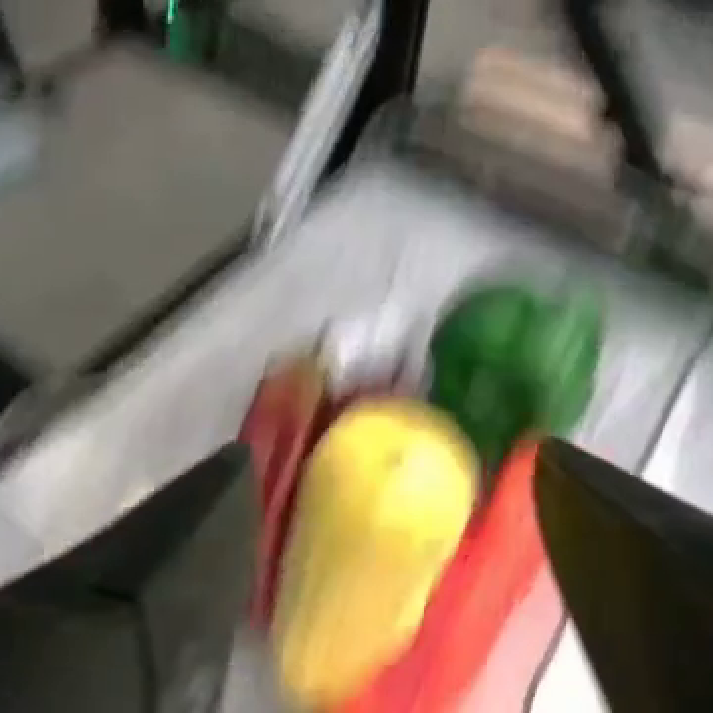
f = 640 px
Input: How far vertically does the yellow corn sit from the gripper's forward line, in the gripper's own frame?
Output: down 57 mm
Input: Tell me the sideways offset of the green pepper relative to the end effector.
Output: right 63 mm
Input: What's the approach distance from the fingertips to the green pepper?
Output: 144 mm
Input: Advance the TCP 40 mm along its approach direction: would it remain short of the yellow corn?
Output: yes
